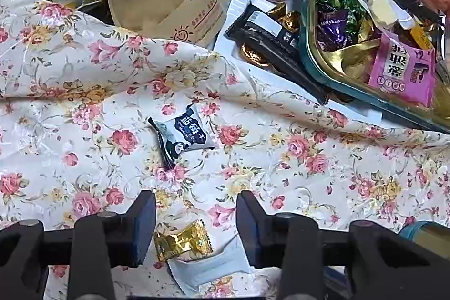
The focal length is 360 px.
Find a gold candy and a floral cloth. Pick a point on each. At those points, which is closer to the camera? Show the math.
Gold candy: pixel (183, 245), depth ≈ 32.8 cm
Floral cloth: pixel (337, 158), depth ≈ 40.1 cm
Depths: 32.8 < 40.1
Closer to the camera: gold candy
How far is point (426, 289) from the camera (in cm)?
5.6
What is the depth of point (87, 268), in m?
0.072
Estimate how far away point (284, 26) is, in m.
0.419
